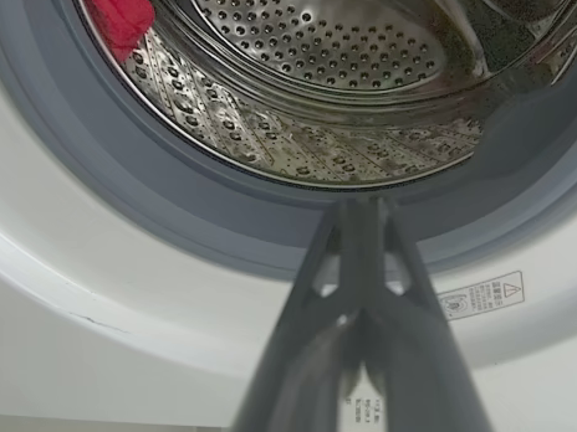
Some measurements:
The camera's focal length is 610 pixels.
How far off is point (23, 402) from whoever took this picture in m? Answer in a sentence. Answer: That's 0.471 metres.
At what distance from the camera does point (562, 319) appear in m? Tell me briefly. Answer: Looks like 0.355 metres.
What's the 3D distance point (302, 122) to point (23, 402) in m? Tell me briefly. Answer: Roughly 0.409 metres.
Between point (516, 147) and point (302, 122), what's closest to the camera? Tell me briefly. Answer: Going with point (516, 147).
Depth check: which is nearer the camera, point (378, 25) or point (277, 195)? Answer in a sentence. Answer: It looks like point (277, 195) is nearer.
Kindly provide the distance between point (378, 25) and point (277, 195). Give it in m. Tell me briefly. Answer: Roughly 0.370 metres in a straight line.
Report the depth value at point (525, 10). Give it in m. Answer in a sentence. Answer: The camera is 0.629 metres from point (525, 10).
